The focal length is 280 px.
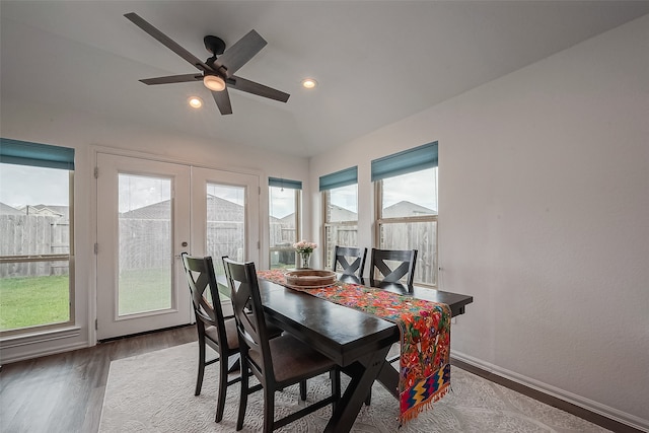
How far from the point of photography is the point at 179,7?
188 cm

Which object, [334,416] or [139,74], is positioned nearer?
[334,416]

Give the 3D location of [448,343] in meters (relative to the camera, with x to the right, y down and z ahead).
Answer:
(0.65, 0.67, 1.47)

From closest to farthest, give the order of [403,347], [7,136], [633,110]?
[403,347], [633,110], [7,136]

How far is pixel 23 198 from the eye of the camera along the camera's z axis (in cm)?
257

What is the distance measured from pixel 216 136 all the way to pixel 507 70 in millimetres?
3118

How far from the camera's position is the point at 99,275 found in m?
2.82

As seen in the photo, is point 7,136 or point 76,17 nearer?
point 76,17

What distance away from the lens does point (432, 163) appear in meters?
2.73

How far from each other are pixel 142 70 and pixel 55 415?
2750 millimetres

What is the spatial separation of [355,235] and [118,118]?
3014mm

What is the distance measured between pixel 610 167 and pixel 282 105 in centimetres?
302

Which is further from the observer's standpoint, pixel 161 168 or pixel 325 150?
pixel 325 150

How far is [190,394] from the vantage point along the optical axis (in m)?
1.92

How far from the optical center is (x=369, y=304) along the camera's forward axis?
1.52m

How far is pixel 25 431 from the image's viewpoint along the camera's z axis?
159 cm

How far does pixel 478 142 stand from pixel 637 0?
109cm

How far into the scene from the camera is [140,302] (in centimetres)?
305

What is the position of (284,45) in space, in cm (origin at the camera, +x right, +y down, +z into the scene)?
(-32, -138, 225)

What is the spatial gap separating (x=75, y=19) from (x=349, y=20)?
2.00 meters

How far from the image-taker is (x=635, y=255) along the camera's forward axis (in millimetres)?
1627

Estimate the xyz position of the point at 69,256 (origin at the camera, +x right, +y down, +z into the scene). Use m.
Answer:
(-2.50, 0.39, 2.74)

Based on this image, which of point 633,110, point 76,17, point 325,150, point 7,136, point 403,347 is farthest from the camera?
point 325,150
